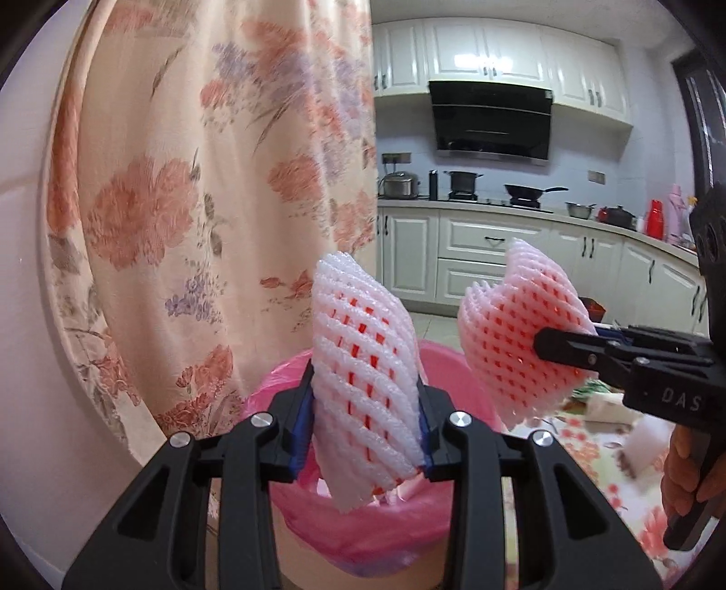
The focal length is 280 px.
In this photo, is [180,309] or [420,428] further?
[180,309]

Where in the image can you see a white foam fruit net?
(359, 318)

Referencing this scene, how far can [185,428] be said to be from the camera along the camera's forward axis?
214 mm

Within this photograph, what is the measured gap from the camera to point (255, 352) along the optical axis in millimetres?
361

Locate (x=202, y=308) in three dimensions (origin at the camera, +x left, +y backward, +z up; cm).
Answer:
(15.4, -23.9, -0.9)

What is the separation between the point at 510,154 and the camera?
1.720m

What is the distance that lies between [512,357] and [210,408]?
0.931ft

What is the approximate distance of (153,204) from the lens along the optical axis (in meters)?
0.174

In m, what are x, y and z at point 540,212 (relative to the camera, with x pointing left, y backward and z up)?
(-1.095, -1.401, 0.528)

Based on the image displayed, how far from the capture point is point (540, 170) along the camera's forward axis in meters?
1.712

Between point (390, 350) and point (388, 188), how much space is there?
2033 mm

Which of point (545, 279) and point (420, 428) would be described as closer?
point (420, 428)

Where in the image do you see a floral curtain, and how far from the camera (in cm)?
(204,204), 25.1 cm

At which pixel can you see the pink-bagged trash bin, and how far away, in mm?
(363, 536), 152 mm

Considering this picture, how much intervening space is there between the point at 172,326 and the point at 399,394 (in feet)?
0.710

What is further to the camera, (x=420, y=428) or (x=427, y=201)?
(x=427, y=201)

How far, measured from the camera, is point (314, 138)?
34.6cm

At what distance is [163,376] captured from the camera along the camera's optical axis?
19.9cm

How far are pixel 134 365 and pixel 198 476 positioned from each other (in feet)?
0.615

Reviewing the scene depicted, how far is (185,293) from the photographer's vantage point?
0.717ft
